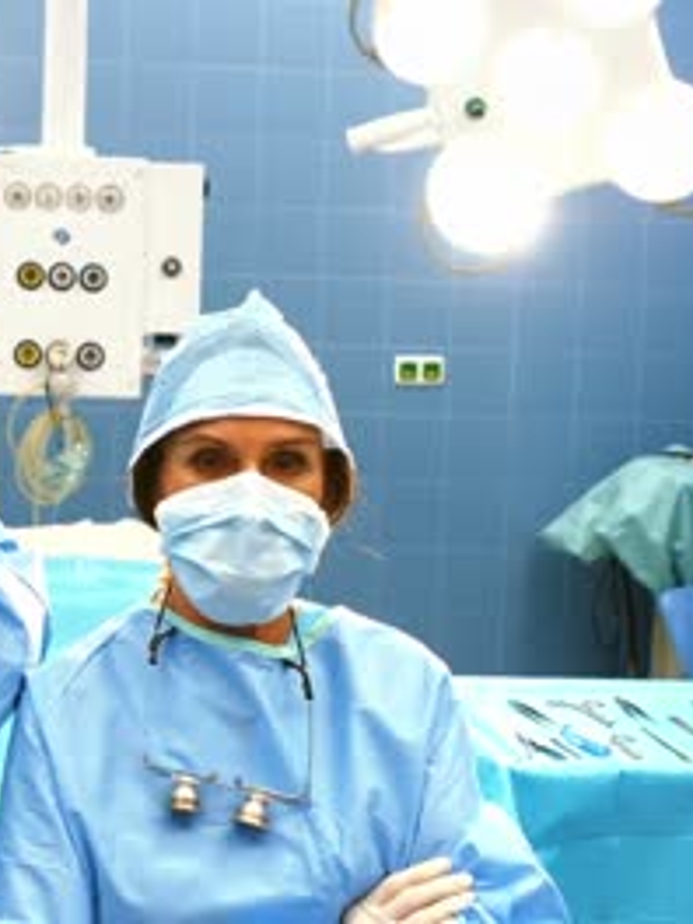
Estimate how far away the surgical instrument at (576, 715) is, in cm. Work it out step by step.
Opposite edges: (546, 703), (615, 723)
Physical span: about 11.0 cm
Span in pixels = sqrt((615 - 546)^2 + (723 - 703)^2) = 72 px
Focal length: about 1710 px
Depth = focal length * physical span / span in pixels = 1710 * 11.0 / 72 = 261.2 cm
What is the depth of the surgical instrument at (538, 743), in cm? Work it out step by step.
Opposite edges: (512, 732), (573, 757)
Physical span: about 9.2 cm
Span in pixels = sqrt((573 - 512)^2 + (757 - 732)^2) = 66 px
Depth = focal length * physical span / span in pixels = 1710 * 9.2 / 66 = 238.4 cm
